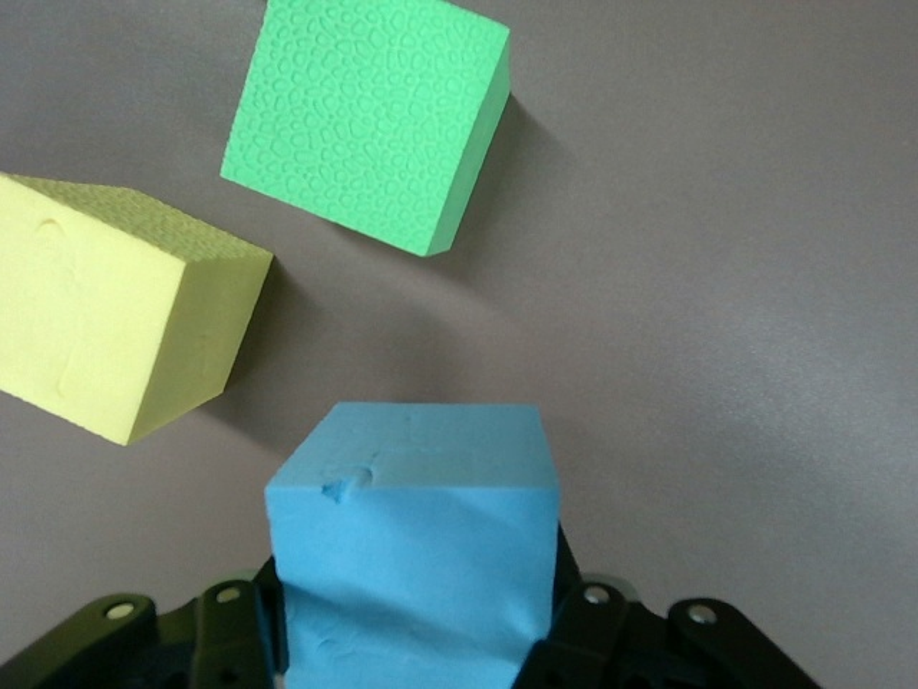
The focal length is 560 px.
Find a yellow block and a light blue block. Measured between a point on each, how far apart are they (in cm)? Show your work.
Yellow block: at (129, 297), depth ≈ 16.0 cm
Light blue block: at (412, 513), depth ≈ 11.1 cm
Offset across the image ≈ 9.9 cm
Depth offset = 16.0 - 11.1 = 4.9 cm
Total distance = √(offset across the image² + depth offset²) = √(9.9² + 4.9²) = 11.0 cm
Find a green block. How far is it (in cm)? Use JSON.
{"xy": [375, 99], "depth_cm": 14.1}
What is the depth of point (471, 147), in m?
0.152
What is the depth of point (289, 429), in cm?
22.7
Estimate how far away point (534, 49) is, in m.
0.191
